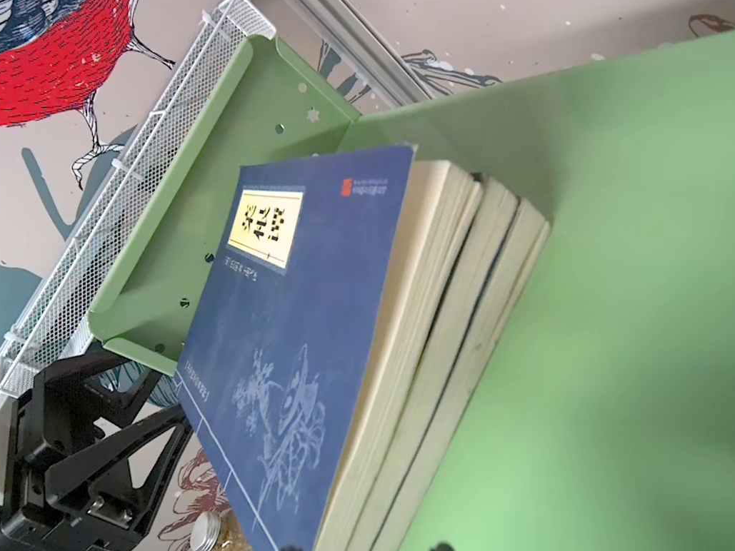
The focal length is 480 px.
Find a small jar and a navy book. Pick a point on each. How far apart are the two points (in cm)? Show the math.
Small jar: pixel (216, 533), depth ≈ 55.9 cm
Navy book: pixel (283, 327), depth ≈ 18.6 cm
Difference in the image plane ≈ 28.6 cm
Depth difference = 55.9 − 18.6 = 37.3 cm
Distance = √(difference in the image plane² + depth difference²) = √(28.6² + 37.3²) = 47.0 cm
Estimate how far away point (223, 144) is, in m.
0.290
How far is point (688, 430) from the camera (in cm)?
10.9
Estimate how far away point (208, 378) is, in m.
0.239
